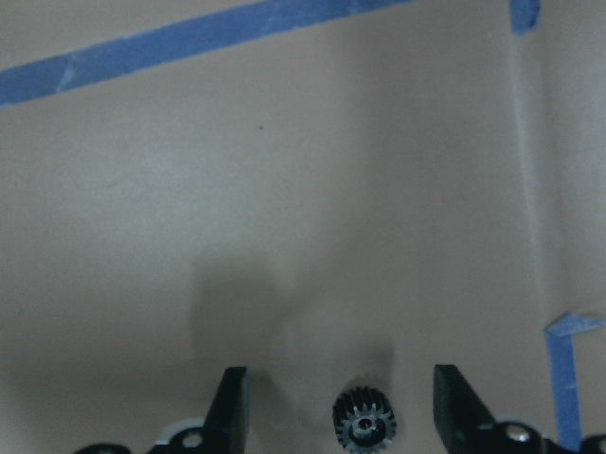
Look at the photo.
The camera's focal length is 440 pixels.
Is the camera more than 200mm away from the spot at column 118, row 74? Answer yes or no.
no
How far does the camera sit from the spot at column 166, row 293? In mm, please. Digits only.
146
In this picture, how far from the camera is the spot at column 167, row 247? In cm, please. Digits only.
14.3
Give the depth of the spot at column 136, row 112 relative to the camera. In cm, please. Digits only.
13.2
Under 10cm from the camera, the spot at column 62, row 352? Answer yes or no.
no
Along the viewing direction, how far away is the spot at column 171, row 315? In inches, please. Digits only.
5.8
